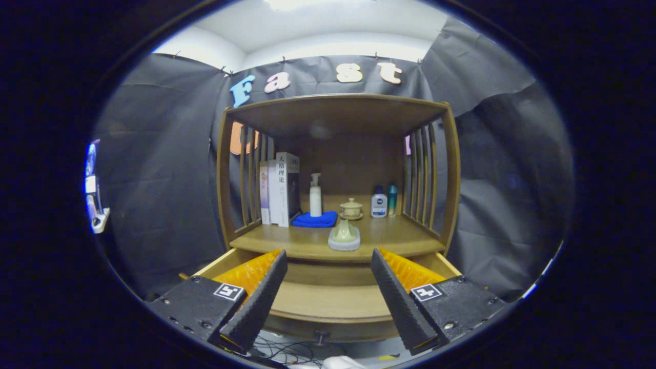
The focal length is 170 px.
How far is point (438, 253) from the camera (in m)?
0.30
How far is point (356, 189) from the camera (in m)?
0.65
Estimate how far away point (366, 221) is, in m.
0.57
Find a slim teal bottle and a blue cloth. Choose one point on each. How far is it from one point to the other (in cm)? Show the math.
Slim teal bottle: at (392, 187), depth ~ 61.3 cm
Blue cloth: at (313, 222), depth ~ 53.2 cm
Difference in the image plane ~ 32.4 cm
Depth difference = 61.3 - 53.2 = 8.1 cm
Straight-line distance = sqrt(difference in the image plane**2 + depth difference**2) = sqrt(32.4**2 + 8.1**2) = 33.4 cm
